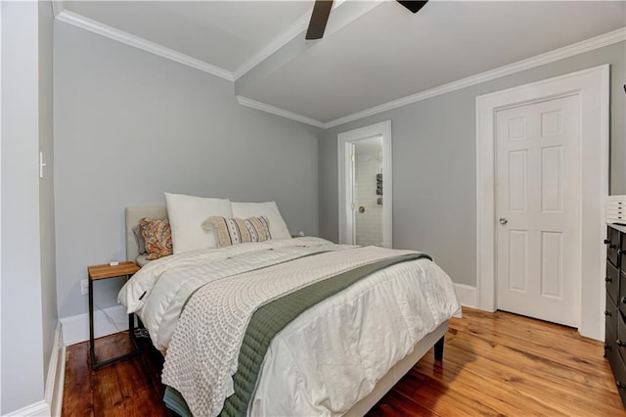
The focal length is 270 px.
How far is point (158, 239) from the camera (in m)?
2.187
